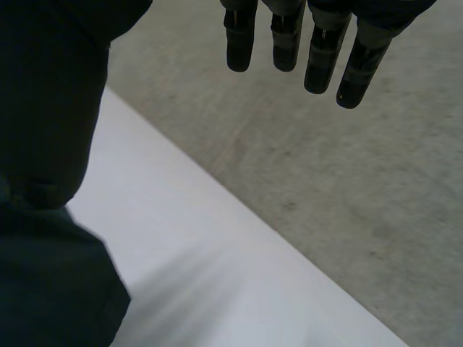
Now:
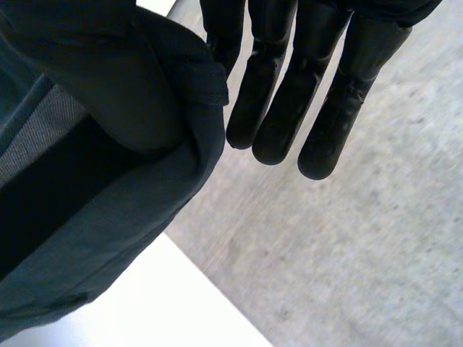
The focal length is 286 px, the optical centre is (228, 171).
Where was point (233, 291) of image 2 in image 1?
[240, 188]
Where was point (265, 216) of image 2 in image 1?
[271, 113]
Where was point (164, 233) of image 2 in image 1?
[168, 139]
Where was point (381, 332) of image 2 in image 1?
[381, 213]
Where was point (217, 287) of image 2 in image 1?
[224, 186]
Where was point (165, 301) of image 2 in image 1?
[176, 193]
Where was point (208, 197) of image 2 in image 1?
[211, 98]
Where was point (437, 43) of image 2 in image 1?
out of view
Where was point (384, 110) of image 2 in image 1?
out of view
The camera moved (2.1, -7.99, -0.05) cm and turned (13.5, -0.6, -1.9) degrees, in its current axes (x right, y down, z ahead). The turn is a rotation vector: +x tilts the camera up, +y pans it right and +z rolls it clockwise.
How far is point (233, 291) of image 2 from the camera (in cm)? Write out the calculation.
Match in image 1: (240, 188)
Lens distortion: small
Without the rotation = (240, 188) rotated by (-13.5, 0.6, 1.9) degrees = (242, 258)
Disparity in y = 258 - 291 = -33 px
Pixels from centre = 258 - 171 = 87 px
Depth = (focal length · move down - pixels from centre · move ahead) / disparity = (286 · (-7.99) - 87 · (-0.05)) / (-33) = (-2285.14 - (-4.35)) / (-33) = -2280.79 / (-33) = 69.1 cm
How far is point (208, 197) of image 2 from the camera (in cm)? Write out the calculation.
Match in image 1: (211, 98)
Lens distortion: small
Without the rotation = (211, 98) rotated by (-13.5, 0.6, 1.9) degrees = (216, 166)
Disparity in y = 166 - 197 = -31 px
Pixels from centre = 166 - 171 = -5 px
Depth = (focal length · move down - pixels from centre · move ahead) / disparity = (286 · (-7.99) - (-5) · (-0.05)) / (-31) = (-2285.14 - 0.25) / (-31) = -2285.39 / (-31) = 73.7 cm
